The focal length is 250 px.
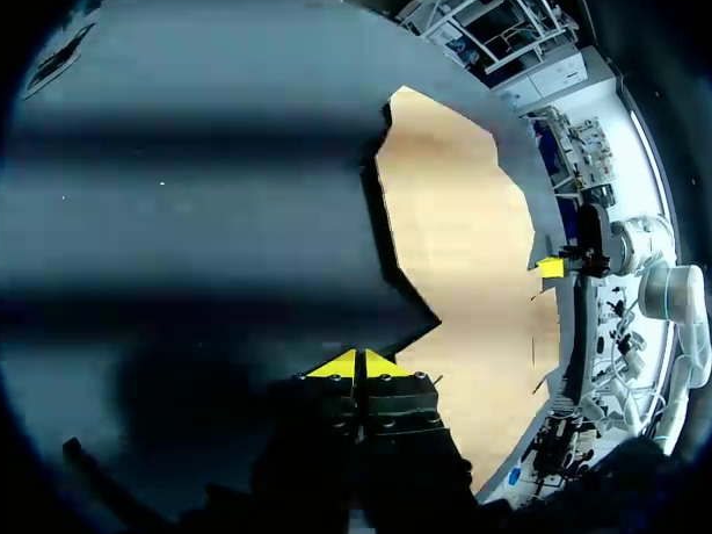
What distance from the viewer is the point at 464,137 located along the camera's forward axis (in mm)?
207

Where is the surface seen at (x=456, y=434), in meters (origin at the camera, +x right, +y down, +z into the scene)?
(0.077, 0.131, 0.146)

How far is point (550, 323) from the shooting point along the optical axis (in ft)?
0.881

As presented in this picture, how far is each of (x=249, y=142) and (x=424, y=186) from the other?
4.48 inches

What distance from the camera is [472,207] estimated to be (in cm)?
18.9

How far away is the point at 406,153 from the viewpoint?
150mm

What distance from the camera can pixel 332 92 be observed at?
132 mm

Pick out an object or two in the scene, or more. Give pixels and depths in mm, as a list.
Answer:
- cardboard (476, 257): 180 mm

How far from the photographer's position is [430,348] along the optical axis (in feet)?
0.452

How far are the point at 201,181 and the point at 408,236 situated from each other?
111mm

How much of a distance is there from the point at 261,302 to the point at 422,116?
18.5 cm

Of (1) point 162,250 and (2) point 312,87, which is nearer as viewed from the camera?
(1) point 162,250

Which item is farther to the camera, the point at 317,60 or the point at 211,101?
the point at 317,60

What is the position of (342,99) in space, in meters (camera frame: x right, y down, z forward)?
(-0.009, -0.111, 0.135)

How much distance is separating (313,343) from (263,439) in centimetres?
5.2

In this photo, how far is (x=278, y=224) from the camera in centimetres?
10.4

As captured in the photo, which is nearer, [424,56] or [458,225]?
[458,225]

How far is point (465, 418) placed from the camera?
0.505 ft
